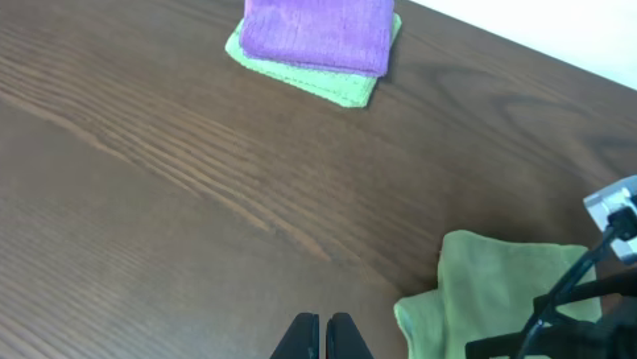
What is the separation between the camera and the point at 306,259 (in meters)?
0.390

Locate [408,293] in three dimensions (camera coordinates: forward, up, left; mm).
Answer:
(381, -102, -80)

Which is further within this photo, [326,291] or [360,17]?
[360,17]

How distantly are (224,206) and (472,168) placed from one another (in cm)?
25.3

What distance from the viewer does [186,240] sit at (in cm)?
39.1

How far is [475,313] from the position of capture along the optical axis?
34.1 centimetres

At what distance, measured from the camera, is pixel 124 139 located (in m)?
0.433

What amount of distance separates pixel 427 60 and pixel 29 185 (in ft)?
1.443

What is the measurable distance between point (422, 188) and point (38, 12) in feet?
1.584

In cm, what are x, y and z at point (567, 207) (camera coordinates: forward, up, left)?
(42.8, -2.9, -25.2)

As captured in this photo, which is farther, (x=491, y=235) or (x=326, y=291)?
(x=491, y=235)

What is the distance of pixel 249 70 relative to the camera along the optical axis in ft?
1.575

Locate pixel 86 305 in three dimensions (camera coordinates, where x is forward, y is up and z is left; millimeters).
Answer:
(361, -107, 197)

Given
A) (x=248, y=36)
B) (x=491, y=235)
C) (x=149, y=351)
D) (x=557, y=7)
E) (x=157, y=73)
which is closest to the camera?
(x=149, y=351)

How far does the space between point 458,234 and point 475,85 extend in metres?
0.196

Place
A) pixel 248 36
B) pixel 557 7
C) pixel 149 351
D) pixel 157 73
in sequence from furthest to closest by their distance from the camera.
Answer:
pixel 557 7 → pixel 157 73 → pixel 248 36 → pixel 149 351

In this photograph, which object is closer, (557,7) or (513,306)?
(513,306)

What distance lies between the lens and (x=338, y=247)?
396 millimetres

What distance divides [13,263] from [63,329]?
0.078 meters

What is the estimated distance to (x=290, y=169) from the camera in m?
0.429

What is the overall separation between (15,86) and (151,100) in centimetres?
14.5

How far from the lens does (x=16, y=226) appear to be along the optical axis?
0.387 metres

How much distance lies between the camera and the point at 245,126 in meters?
0.448
